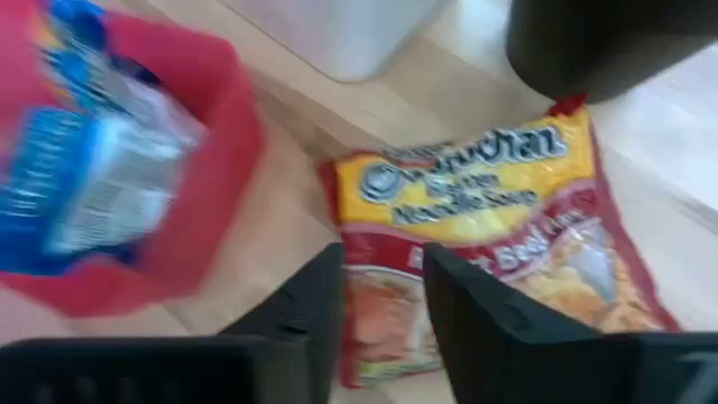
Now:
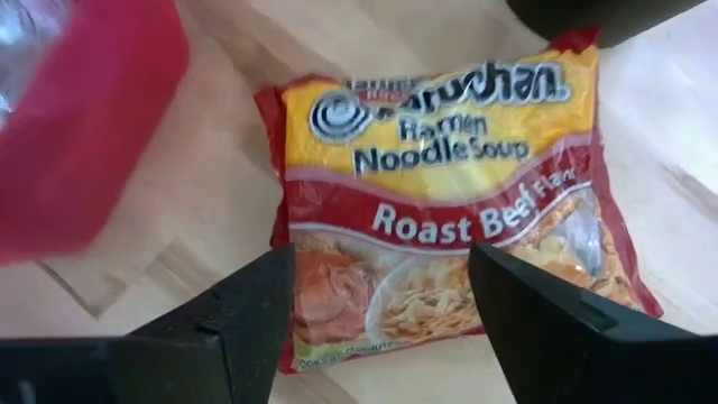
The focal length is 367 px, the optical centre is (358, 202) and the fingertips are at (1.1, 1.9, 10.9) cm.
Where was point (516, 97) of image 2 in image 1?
[521, 156]
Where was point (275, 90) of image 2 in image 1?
[331, 164]
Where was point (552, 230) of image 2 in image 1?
[562, 262]
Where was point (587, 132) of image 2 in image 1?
[589, 178]
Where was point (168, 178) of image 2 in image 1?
[254, 236]
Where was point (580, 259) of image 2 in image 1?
[591, 286]
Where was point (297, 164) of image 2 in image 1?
[350, 220]
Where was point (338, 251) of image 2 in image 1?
[386, 286]
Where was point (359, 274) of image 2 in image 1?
[403, 304]
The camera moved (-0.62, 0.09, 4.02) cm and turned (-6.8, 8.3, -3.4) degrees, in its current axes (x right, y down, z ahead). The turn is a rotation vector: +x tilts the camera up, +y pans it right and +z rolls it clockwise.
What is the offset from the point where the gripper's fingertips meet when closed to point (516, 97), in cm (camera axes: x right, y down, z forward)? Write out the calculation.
Same point in image 1: (521, 156)
Lens distortion: small
Without the rotation = (521, 156) rotated by (6.8, -8.3, 3.4) degrees = (467, 122)
Shift in x = 467 - 516 = -49 px
Pixels from centre = 467 - 358 = 109 px
Depth = (focal length * move right - pixels from centre * move ahead) / shift = (367 * (-0.62) - 109 * 4.02) / (-49) = (-227.54 - 438.18) / (-49) = -665.72 / (-49) = 13.6 cm
Right of the camera = (x - centre x) * depth / focal length = (516 - 358) * 13.6 / 367 = 5.9 cm
Down from the camera = (y - centre y) * depth / focal length = (97 - 202) * 13.6 / 367 = -3.9 cm
From the fingertips = (right, down, depth) - fingertips = (5.9, -3.9, 13.6) - (1.1, 1.9, 10.9) = (4.8, -5.8, 2.7) cm
Between the fingers? no
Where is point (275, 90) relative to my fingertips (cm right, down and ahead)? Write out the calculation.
Same point in image 1: (331, 164)
Lens distortion: small
Without the rotation = (331, 164) rotated by (6.8, -8.3, 3.4) degrees = (279, 115)
Shift in y = 115 - 90 = 25 px
Pixels from centre = 115 - 202 = -87 px
Depth = (focal length * move down - pixels from centre * move ahead) / shift = (367 * 0.09 - (-87) * 4.02) / 25 = (33.03 - (-349.74)) / 25 = 382.77 / 25 = 15.3 cm
Right of the camera = (x - centre x) * depth / focal length = (275 - 358) * 15.3 / 367 = -3.5 cm
Down from the camera = (y - centre y) * depth / focal length = (90 - 202) * 15.3 / 367 = -4.7 cm
From the fingertips = (right, down, depth) - fingertips = (-3.5, -4.7, 15.3) - (1.1, 1.9, 10.9) = (-4.6, -6.6, 4.4) cm
Between the fingers? no
